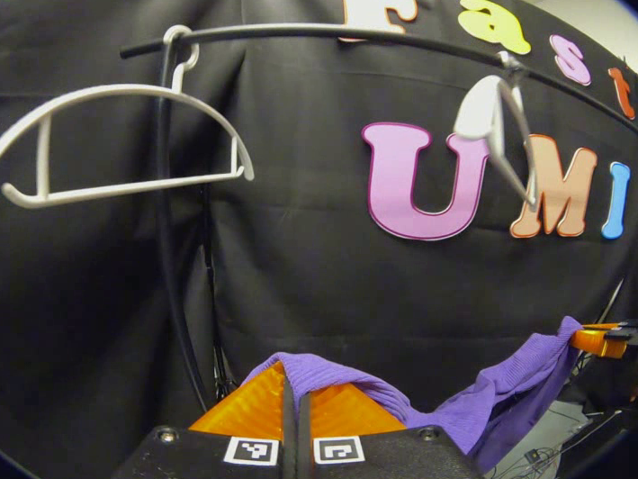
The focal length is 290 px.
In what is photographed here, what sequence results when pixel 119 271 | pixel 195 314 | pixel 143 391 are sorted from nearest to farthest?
pixel 119 271 < pixel 143 391 < pixel 195 314

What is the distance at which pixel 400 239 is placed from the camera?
63.9 centimetres

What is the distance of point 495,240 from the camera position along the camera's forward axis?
0.622 m

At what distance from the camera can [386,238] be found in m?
0.639

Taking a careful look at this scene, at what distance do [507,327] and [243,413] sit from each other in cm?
88.5

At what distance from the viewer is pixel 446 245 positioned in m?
0.636

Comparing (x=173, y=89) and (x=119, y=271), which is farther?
(x=119, y=271)

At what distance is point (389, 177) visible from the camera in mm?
599

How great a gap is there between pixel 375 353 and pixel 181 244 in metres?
0.580

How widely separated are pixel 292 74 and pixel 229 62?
14.3cm

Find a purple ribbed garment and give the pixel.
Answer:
(487,392)

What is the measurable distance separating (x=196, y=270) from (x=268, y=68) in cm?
55.8

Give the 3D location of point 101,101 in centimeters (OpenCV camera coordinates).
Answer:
(-26.3, -19.1, 23.7)

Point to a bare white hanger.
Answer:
[109, 140]

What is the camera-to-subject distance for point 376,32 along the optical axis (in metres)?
0.198

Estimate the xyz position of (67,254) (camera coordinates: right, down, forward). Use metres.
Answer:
(-0.297, 0.024, 0.244)

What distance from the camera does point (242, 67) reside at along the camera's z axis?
0.521m

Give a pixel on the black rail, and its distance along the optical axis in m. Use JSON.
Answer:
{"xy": [352, 32], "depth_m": 0.199}

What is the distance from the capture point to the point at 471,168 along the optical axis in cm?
57.1

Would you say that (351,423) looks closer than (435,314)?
Yes
